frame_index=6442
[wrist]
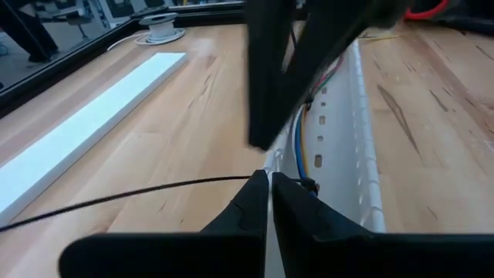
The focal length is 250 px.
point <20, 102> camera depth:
31.5 cm.
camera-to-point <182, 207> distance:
17.1 cm.
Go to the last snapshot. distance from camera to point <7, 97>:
30.4 cm.
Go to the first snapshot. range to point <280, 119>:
9.3 cm.
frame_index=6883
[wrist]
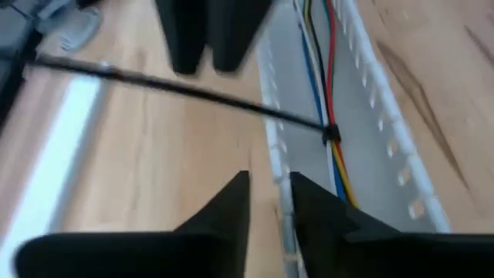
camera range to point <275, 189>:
14.3 cm.
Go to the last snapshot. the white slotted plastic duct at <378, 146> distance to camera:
12.8 cm.
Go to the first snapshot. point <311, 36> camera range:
8.1 cm.
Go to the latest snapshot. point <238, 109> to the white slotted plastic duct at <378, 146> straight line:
9.2 cm.
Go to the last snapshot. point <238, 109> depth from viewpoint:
17.6 cm.
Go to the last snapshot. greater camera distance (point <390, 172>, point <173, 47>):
Point <390, 172>.
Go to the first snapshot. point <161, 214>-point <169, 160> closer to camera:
Point <161, 214>.
